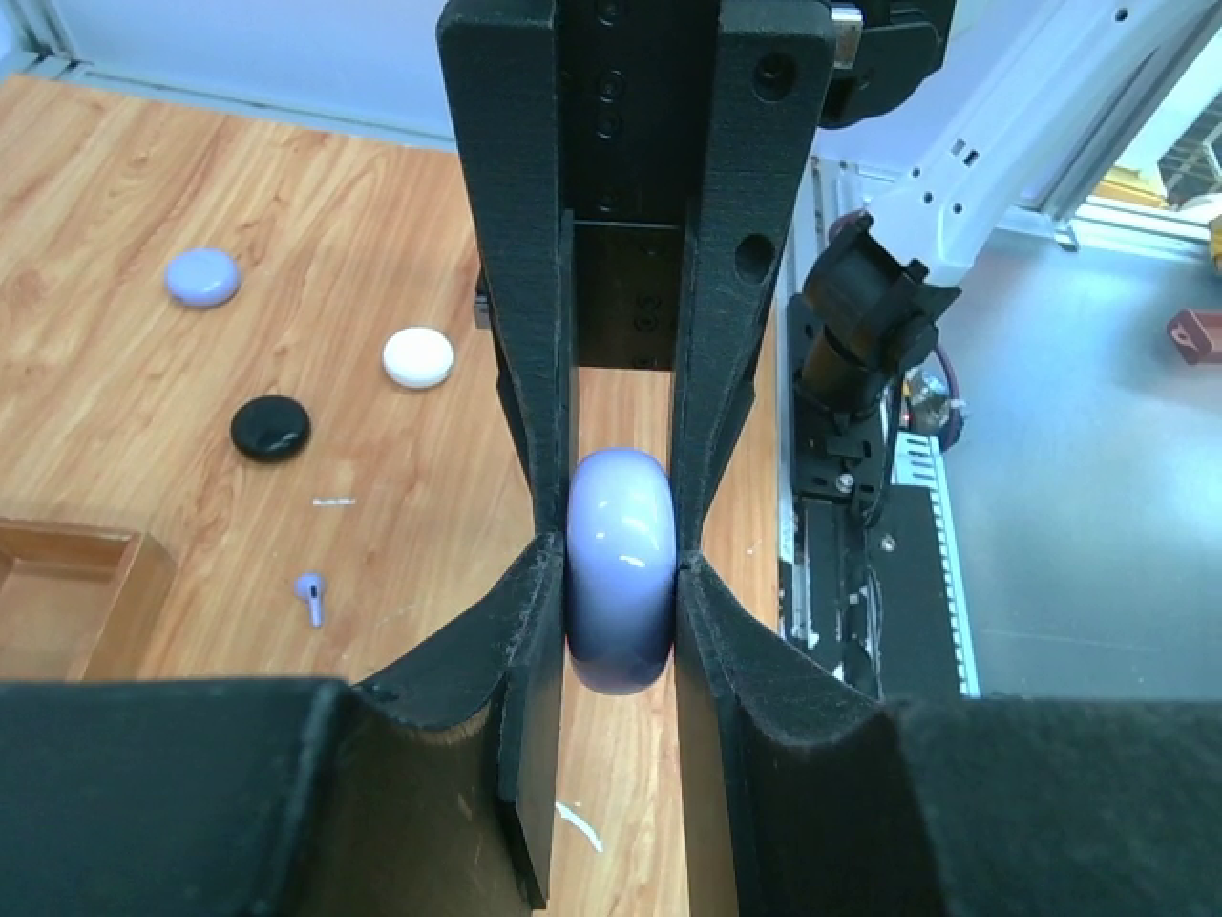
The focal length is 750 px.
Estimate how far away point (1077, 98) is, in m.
0.380
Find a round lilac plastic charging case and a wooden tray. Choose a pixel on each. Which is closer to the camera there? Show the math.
Round lilac plastic charging case: pixel (621, 507), depth ≈ 13.3 cm
Wooden tray: pixel (83, 591), depth ≈ 42.4 cm
Depths: 13.3 < 42.4
Answer: round lilac plastic charging case
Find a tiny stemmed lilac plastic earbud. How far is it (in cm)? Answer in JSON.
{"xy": [308, 587], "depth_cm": 43.6}
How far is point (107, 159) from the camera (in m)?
0.623
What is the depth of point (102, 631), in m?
0.371
